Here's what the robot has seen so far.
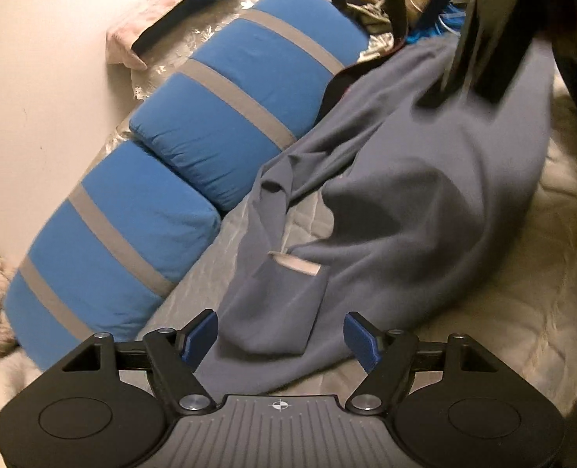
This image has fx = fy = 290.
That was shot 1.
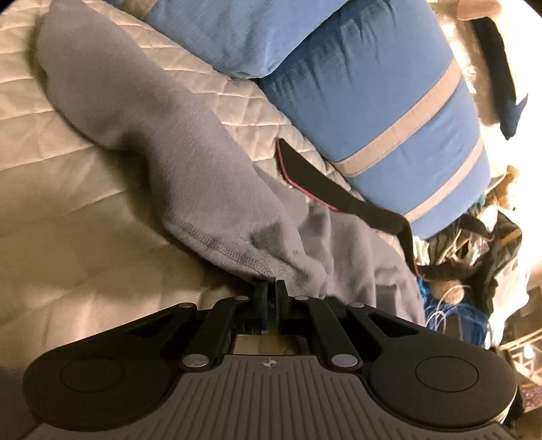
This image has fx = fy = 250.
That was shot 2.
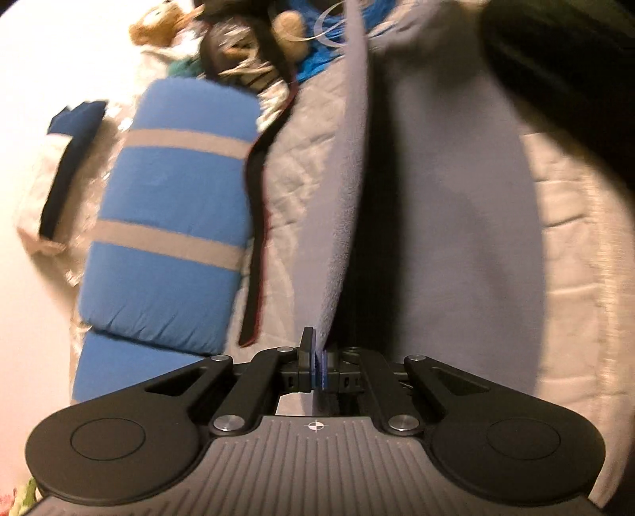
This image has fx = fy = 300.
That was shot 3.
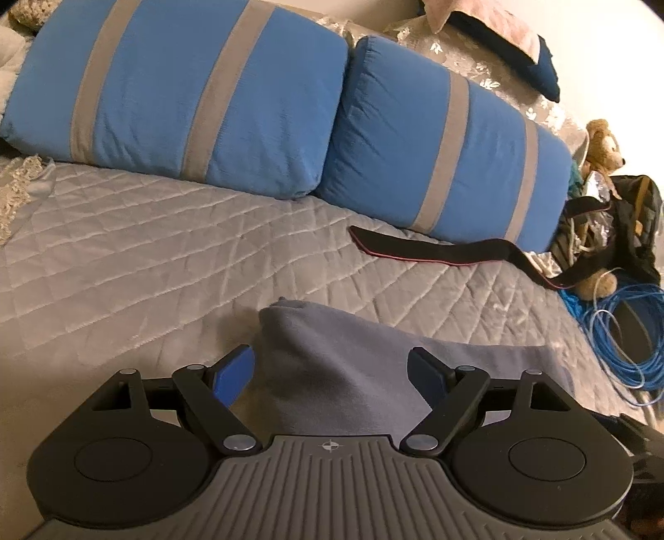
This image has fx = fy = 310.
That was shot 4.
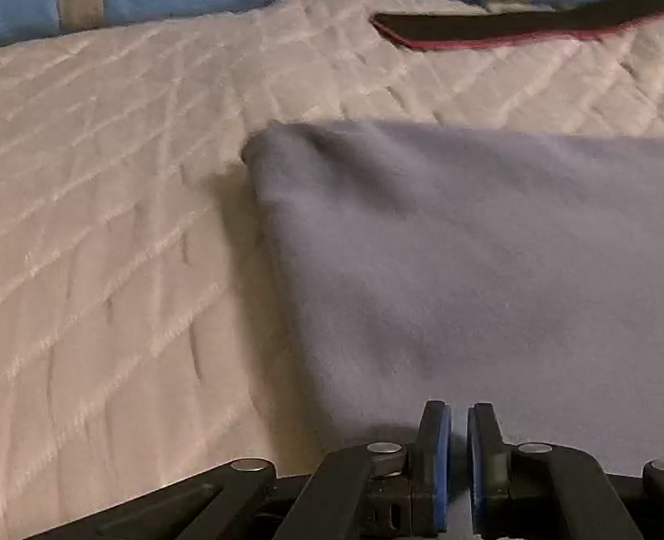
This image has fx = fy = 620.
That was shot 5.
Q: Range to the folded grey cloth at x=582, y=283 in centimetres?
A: 21.4
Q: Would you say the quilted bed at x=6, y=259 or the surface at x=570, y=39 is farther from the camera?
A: surface at x=570, y=39
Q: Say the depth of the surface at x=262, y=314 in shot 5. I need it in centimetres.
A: 24.8
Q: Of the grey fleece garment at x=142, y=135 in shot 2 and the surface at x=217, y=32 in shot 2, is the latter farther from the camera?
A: yes
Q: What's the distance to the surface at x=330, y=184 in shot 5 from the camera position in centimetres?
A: 25.9
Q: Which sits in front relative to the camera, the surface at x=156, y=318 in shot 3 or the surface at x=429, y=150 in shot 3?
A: surface at x=429, y=150 in shot 3
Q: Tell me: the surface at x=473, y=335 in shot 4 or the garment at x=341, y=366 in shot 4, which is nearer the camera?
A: garment at x=341, y=366 in shot 4
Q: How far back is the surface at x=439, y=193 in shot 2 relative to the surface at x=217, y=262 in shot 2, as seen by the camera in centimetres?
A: 30.7
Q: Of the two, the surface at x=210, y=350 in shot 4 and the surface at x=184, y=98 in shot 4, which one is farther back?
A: surface at x=184, y=98 in shot 4
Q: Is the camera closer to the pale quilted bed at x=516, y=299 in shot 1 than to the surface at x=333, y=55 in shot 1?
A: yes
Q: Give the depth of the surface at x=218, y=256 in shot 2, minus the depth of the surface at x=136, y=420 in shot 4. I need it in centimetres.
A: 8.7
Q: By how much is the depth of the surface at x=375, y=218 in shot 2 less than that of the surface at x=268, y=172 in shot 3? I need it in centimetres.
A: 8.3
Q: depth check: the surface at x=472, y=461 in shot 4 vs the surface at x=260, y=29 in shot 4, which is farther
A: surface at x=260, y=29 in shot 4
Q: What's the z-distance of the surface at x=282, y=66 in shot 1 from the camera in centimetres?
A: 56.1
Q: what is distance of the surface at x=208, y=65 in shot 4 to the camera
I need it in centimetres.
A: 33.8
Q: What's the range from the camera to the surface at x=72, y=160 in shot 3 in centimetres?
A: 47.2
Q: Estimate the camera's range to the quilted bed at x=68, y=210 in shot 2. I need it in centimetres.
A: 11.1
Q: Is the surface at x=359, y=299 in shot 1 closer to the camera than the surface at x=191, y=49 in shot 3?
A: yes
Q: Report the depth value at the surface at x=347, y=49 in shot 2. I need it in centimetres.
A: 25.7
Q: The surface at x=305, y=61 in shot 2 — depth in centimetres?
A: 28.0
